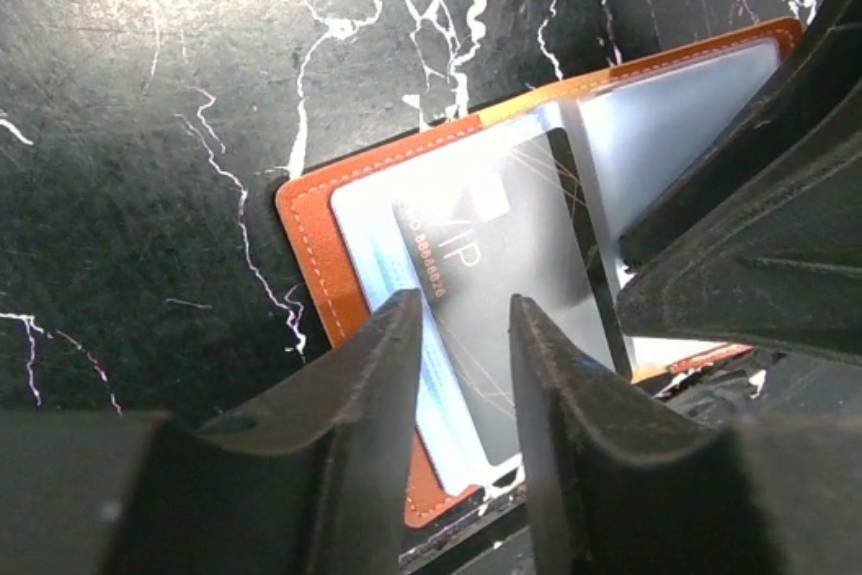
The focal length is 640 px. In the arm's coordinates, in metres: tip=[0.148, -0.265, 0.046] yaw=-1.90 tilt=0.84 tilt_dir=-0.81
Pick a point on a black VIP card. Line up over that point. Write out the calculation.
Black VIP card: at (495, 234)
Going straight down, the gripper lands at: (424, 289)
Error right in the image ≈ 0.020 m
Error up in the image ≈ 0.014 m
Image right, in the arm's axes = (cos(yaw), sin(yaw)) = (cos(-1.90), sin(-1.90)) = (-0.323, -0.946)
Image up, in the arm's axes = (-sin(yaw), cos(yaw)) = (0.946, -0.323)
Move = error right × image right + error up × image up = 0.020 × (-0.323, -0.946) + 0.014 × (0.946, -0.323) = (0.007, -0.023) m
Target = tip + move = (0.148, -0.265) + (0.007, -0.023) = (0.155, -0.288) m
Length of the move = √(0.007² + (-0.023)²) = 0.024 m
Lined up before the move (within 0.02 m)? 0.024 ≥ 0.02, so no
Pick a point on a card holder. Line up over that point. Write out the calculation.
Card holder: at (304, 198)
Going straight down, the gripper lands at: (424, 289)
Error right in the image ≈ -0.030 m
Error up in the image ≈ 0.025 m
Image right, in the arm's axes = (cos(yaw), sin(yaw)) = (cos(-1.90), sin(-1.90)) = (-0.323, -0.946)
Image up, in the arm's axes = (-sin(yaw), cos(yaw)) = (0.946, -0.323)
Move = error right × image right + error up × image up = -0.030 × (-0.323, -0.946) + 0.025 × (0.946, -0.323) = (0.033, 0.020) m
Target = tip + move = (0.148, -0.265) + (0.033, 0.020) = (0.181, -0.245) m
Length of the move = √(0.033² + 0.020²) = 0.039 m
Lined up before the move (within 0.02 m)? 0.039 ≥ 0.02, so no
